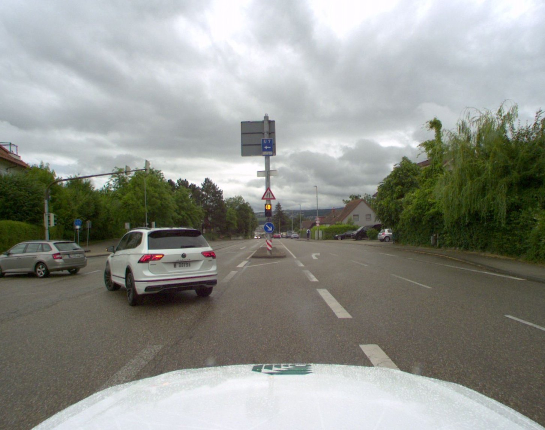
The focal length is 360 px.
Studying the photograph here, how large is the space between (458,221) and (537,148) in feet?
23.6

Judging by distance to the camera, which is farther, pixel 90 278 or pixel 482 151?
pixel 482 151

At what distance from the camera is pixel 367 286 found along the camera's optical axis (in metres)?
9.32

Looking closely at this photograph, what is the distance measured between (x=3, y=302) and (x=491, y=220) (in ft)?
65.9

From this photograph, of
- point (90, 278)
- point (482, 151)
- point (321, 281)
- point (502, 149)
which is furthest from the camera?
point (482, 151)

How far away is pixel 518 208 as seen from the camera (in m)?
16.2

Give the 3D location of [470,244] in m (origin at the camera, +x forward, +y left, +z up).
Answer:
(21.63, -11.95, -1.74)

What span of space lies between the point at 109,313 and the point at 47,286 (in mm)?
6196

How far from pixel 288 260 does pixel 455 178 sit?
9.29m

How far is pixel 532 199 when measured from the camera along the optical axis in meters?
15.4

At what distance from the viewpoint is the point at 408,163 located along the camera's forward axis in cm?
3283

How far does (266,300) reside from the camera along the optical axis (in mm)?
7702

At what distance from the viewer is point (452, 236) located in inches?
931

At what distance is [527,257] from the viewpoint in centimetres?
1541

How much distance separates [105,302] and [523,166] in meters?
16.3

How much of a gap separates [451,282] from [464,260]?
8263 mm

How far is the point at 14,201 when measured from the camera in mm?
31625

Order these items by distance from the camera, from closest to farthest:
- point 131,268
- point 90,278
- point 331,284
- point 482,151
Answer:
point 131,268, point 331,284, point 90,278, point 482,151

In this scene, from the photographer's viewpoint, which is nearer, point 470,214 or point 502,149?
point 502,149

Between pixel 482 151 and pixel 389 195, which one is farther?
pixel 389 195

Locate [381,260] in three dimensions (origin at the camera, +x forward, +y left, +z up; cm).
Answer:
(1698, -514, -214)

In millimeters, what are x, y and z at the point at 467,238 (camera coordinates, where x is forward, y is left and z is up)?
(21738, -11810, -1445)

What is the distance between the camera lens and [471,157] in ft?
60.8
